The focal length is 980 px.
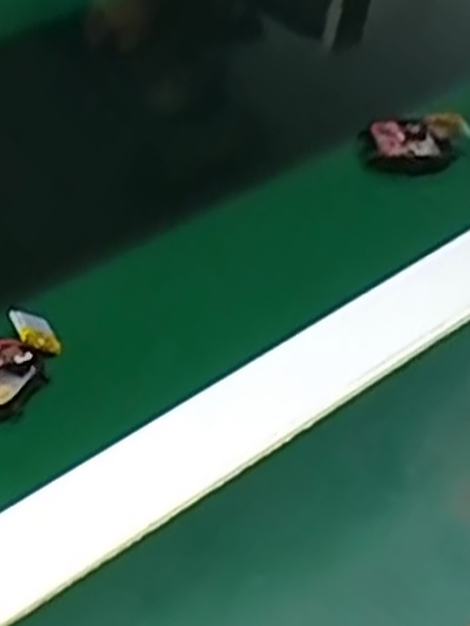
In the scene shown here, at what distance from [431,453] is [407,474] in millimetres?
16

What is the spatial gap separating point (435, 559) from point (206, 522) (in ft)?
0.284

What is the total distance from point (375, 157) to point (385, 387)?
17.2 centimetres

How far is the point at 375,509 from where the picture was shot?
0.380m

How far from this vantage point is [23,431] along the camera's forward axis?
397mm

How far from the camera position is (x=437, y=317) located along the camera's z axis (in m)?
0.468

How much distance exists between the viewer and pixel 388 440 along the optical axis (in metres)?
0.405

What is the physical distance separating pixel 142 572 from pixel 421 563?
105 mm

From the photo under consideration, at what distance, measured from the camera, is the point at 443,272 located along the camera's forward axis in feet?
1.573

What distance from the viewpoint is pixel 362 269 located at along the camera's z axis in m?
0.605

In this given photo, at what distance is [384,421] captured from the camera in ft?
1.361

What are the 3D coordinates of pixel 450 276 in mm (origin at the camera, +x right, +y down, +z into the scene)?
(98, -15, 480)

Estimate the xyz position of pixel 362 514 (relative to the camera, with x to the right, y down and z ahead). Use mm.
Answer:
(49, 78, 378)

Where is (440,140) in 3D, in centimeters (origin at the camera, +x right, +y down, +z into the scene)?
(10.8, -9.0, 57.0)

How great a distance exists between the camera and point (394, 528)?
1.234 ft

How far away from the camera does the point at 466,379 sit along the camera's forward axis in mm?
440

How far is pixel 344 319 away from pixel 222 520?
12.9 centimetres

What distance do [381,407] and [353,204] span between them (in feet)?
0.619
